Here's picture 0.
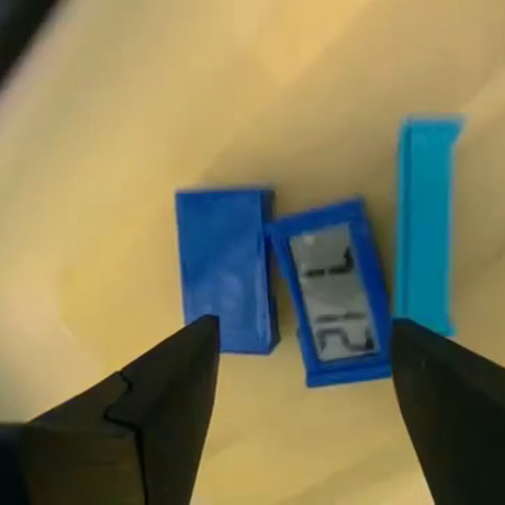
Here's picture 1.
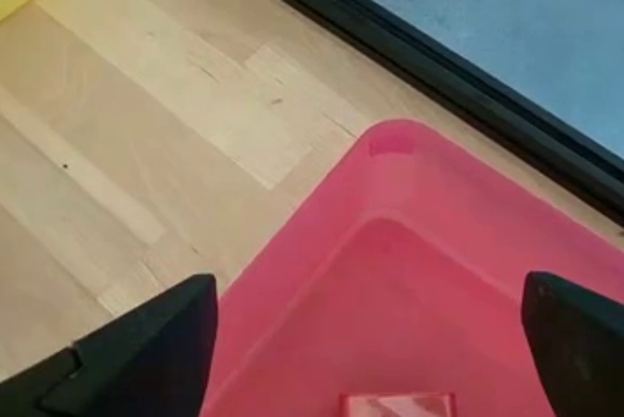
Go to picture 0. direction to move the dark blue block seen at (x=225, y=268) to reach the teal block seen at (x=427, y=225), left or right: right
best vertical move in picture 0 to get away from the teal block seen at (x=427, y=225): down
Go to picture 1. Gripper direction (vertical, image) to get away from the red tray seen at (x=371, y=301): up.
